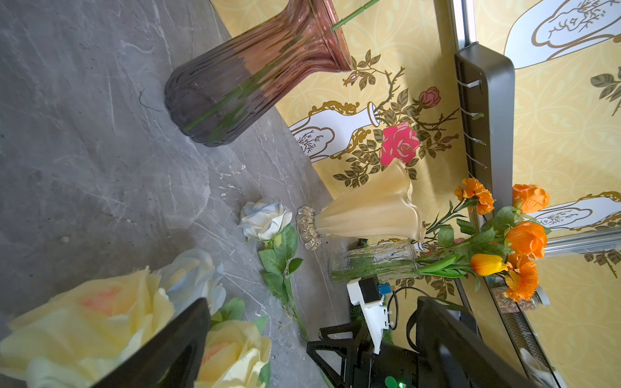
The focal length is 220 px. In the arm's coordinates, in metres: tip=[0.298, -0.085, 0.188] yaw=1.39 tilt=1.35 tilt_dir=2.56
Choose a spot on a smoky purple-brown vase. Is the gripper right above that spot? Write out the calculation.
Smoky purple-brown vase: at (242, 84)
Going straight down, the gripper lands at: (111, 334)
Offset right in the picture ≈ -0.022 m (as if seen from straight overhead; perspective puts the point's pixel right of the landing spot)
Offset up in the picture ≈ 0.211 m
Picture right, in the arm's axes = (cos(yaw), sin(yaw)) = (cos(1.39), sin(1.39)) = (0.180, 0.984)
Picture up, in the arm's axes = (-sin(yaw), cos(yaw)) = (-0.984, 0.180)
Move = offset right * picture right + offset up * picture up = -0.022 * (0.180, 0.984) + 0.211 * (-0.984, 0.180) = (-0.212, 0.016) m
New position = tip + move = (0.298, -0.085) + (-0.212, 0.016) = (0.086, -0.069) m
Length of the move = sqrt((-0.212)^2 + 0.016^2) = 0.213 m
Lined up (within 0.02 m)? 0.213 >= 0.02, so no
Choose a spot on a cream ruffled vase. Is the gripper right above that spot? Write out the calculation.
Cream ruffled vase: at (366, 212)
Going straight down, the gripper lands at: (111, 334)
Offset right in the picture ≈ 0.241 m
Offset up in the picture ≈ 0.180 m
Picture right, in the arm's axes = (cos(yaw), sin(yaw)) = (cos(1.39), sin(1.39)) = (0.180, 0.984)
Picture up, in the arm's axes = (-sin(yaw), cos(yaw)) = (-0.984, 0.180)
Move = offset right * picture right + offset up * picture up = 0.241 * (0.180, 0.984) + 0.180 * (-0.984, 0.180) = (-0.134, 0.270) m
New position = tip + move = (0.298, -0.085) + (-0.134, 0.270) = (0.164, 0.185) m
Length of the move = sqrt((-0.134)^2 + 0.270^2) = 0.301 m
Lined up (within 0.02 m)? 0.301 >= 0.02, so no
